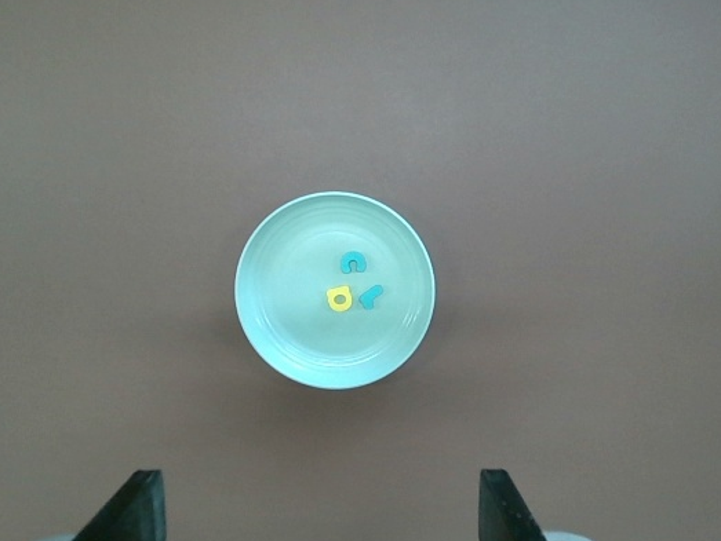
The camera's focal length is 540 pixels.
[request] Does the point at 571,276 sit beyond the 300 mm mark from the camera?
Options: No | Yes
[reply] Yes
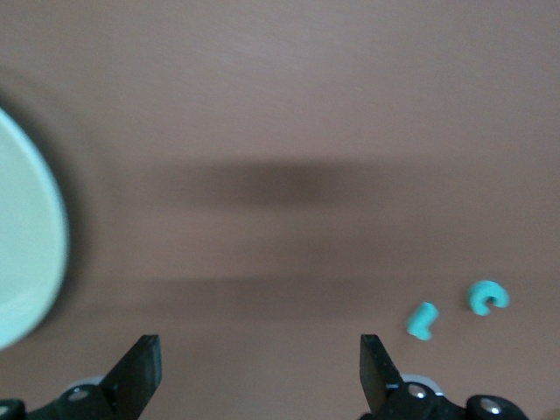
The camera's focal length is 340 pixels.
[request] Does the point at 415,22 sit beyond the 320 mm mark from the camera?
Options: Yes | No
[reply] No
